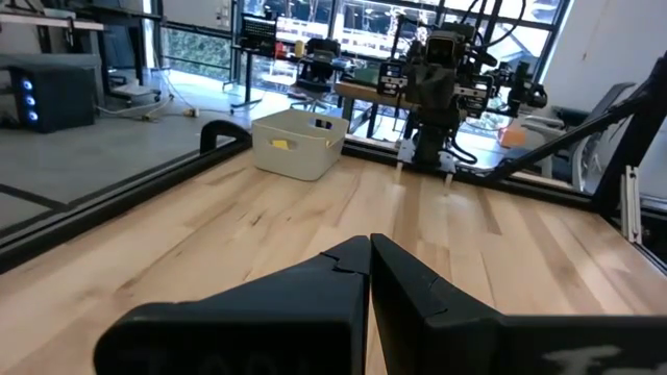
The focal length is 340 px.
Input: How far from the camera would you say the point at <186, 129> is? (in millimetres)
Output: Roughly 3236 mm.
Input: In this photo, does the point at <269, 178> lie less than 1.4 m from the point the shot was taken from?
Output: Yes.
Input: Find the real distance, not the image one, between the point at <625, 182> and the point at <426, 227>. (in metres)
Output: Roughly 0.43 m.
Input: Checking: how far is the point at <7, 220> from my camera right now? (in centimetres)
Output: Roughly 163 cm.
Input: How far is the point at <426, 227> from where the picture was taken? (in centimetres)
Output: Roughly 51 cm.
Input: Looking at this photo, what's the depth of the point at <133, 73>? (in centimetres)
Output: Roughly 393 cm.
